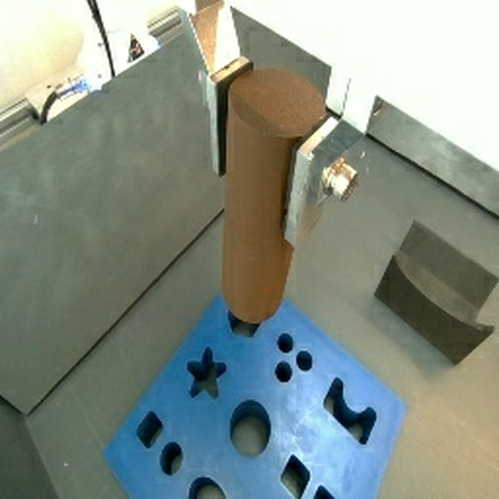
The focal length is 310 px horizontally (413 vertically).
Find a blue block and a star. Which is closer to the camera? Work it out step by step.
Blue block: at (332, 427), depth: about 31.9 cm
Star: at (205, 373), depth: about 37.8 cm
Comparison: 31.9 < 37.8
Closer to the camera: blue block
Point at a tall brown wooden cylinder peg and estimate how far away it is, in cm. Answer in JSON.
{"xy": [269, 110], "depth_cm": 12.0}
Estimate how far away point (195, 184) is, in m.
0.49
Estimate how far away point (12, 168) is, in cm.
35.5
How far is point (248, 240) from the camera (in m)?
0.14
